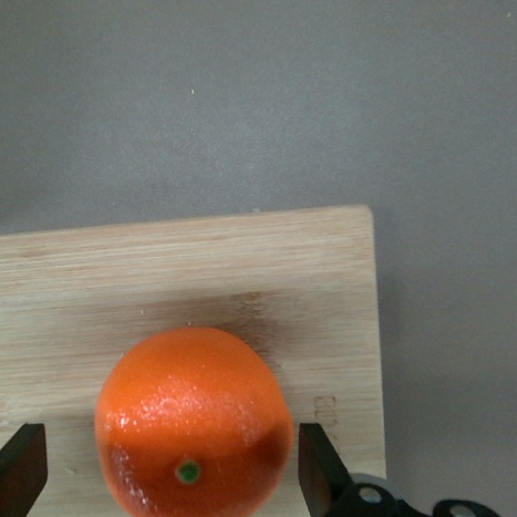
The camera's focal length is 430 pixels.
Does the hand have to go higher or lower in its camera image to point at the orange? up
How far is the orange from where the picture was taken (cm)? 14.3
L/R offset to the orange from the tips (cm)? right by 0.8
